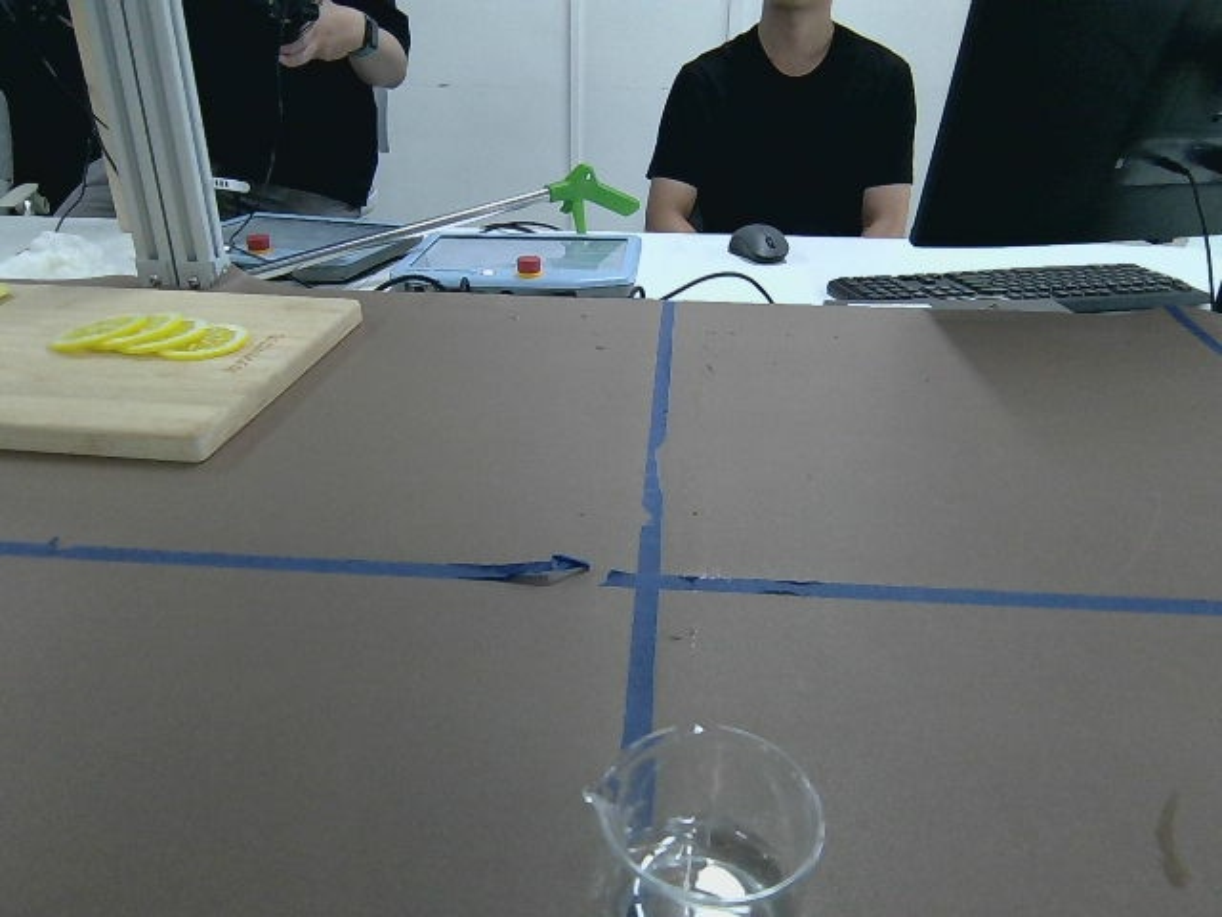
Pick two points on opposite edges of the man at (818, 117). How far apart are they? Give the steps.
Physical size ≈ 45.3 cm
Edges: (663, 113), (914, 120)
Apparent size = √((914 − 663)² + (120 − 113)²) = 251 px
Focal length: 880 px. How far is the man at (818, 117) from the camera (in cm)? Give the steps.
Depth = focal length × physical size / apparent size = 880 × 45.3 / 251 = 158.8 cm
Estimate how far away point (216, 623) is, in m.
0.348
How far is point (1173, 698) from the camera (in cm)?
31.8
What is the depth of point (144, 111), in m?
0.658
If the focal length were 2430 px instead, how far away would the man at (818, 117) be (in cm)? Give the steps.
Depth = focal length × physical size / apparent size = 2430 × 45.3 / 251 = 438.6 cm
